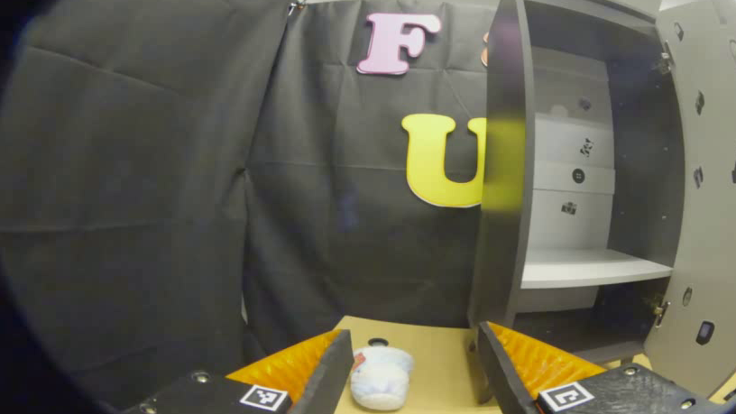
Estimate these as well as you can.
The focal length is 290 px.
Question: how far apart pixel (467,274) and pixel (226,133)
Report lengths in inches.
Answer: Around 46.9 inches.

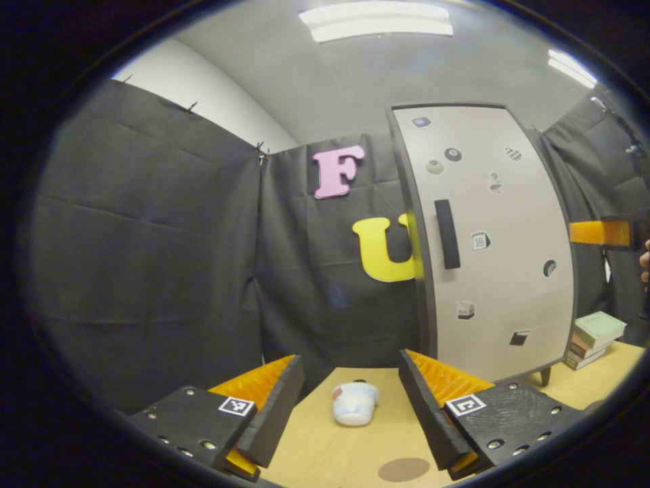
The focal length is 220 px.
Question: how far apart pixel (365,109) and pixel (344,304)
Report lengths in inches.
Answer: Around 106.7 inches.

